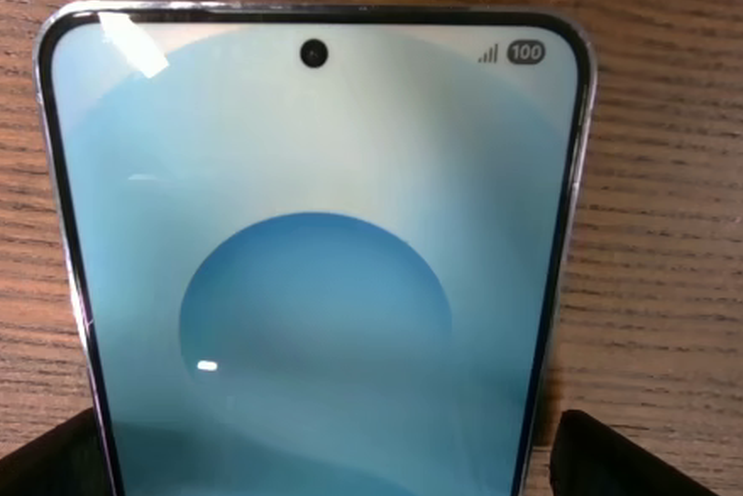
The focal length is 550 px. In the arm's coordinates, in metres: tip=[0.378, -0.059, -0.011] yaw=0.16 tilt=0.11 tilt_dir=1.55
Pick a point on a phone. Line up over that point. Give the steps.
Phone: pixel (315, 154)
Spot straight below the gripper: (338, 436)
Error right in the picture ≈ -0.004 m
Error up in the picture ≈ 0.050 m
Picture right, in the arm's axes = (cos(yaw), sin(yaw)) = (cos(0.16), sin(0.16)) = (0.987, 0.159)
Picture up, in the arm's axes = (-sin(yaw), cos(yaw)) = (-0.159, 0.987)
Move = error right · picture right + error up · picture up = -0.004 · (0.987, 0.159) + 0.050 · (-0.159, 0.987) = (-0.012, 0.049) m
Goal = tip + move = (0.378, -0.059) + (-0.012, 0.049) = (0.366, -0.010) m
Distance to move = √((-0.012)² + 0.049²) = 0.050 m
Lined up already (within 0.02 m)? 0.050 ≥ 0.02, so no
